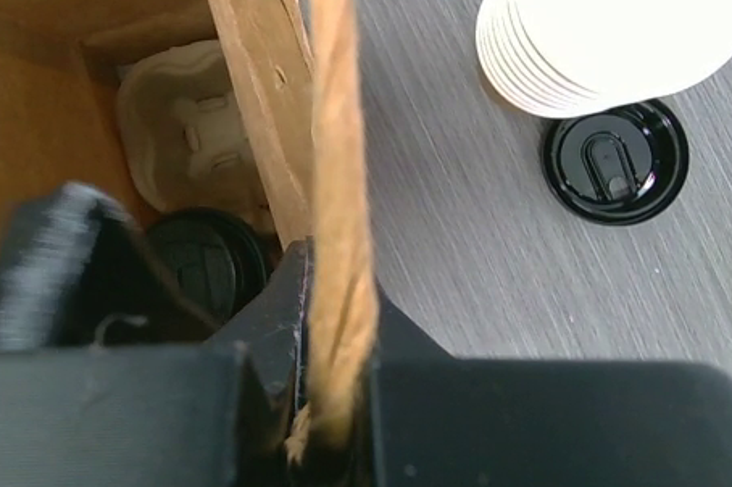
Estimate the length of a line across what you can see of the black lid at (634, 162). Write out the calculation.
Real size ≈ 8.7 cm
Opposite edges: (550, 183), (688, 150)
Size in the image = √((688 − 550)² + (183 − 150)²) = 142 px
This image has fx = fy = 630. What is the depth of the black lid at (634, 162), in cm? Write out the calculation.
Distance = focal length × real size / size in the image = 630 × 8.7 / 142 = 38.6 cm
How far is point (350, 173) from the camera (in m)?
0.084
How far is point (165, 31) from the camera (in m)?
0.354
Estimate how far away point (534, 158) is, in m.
0.421
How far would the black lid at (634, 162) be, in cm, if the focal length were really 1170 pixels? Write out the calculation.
Distance = focal length × real size / size in the image = 1170 × 8.7 / 142 = 71.7 cm
